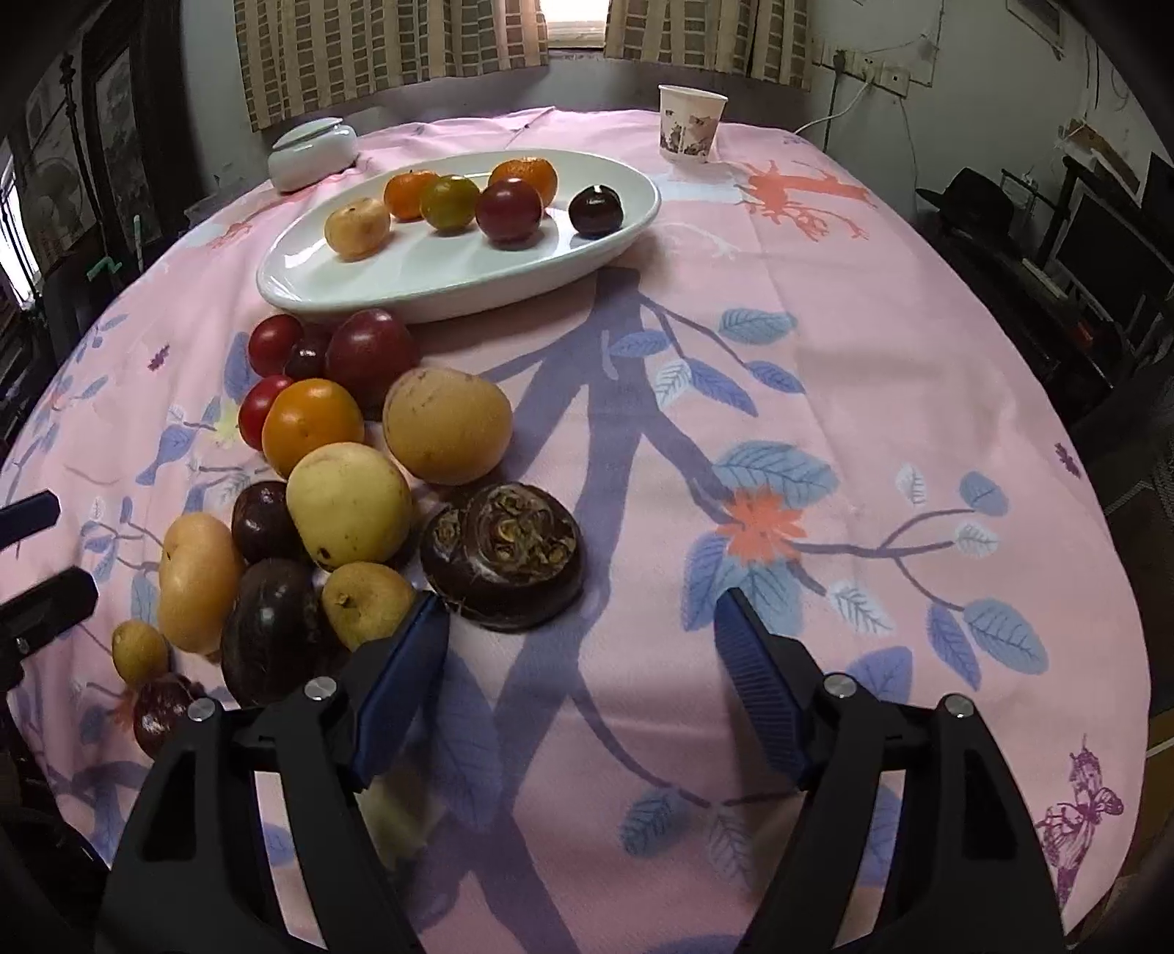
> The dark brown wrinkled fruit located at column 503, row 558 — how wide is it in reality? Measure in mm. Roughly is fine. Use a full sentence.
The dark brown wrinkled fruit located at column 503, row 558 is roughly 40 mm across.
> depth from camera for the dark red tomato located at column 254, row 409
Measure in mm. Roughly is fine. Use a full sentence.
Measured from the camera, the dark red tomato located at column 254, row 409 is 144 mm away.
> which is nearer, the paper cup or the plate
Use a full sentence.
Comparing how far the paper cup and the plate are from the camera, the nearer is the plate.
